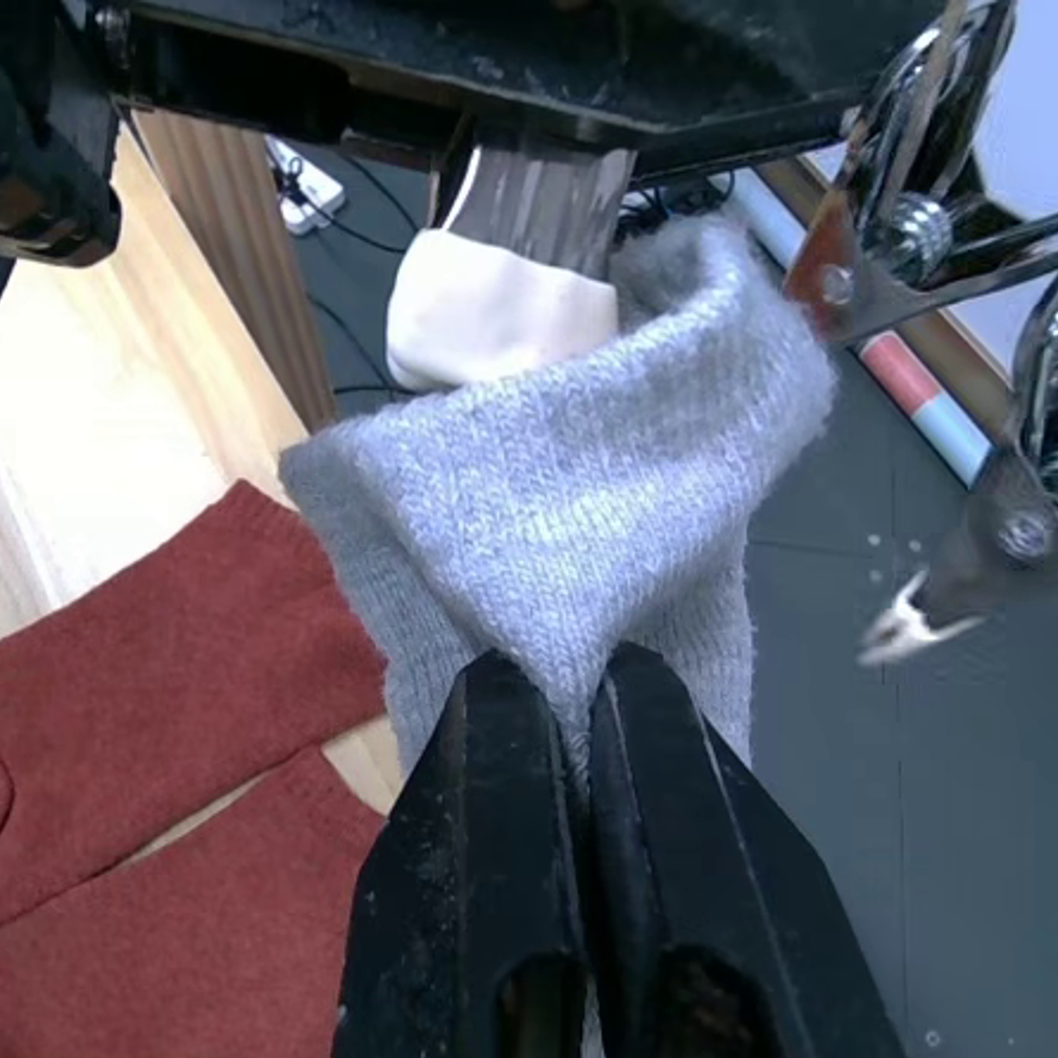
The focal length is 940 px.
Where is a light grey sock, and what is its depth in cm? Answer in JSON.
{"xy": [550, 517], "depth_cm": 8.9}
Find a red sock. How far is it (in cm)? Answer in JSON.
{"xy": [63, 747], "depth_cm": 26.8}
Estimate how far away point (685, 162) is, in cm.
10.0
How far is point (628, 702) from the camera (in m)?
0.080
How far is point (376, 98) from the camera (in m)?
0.097
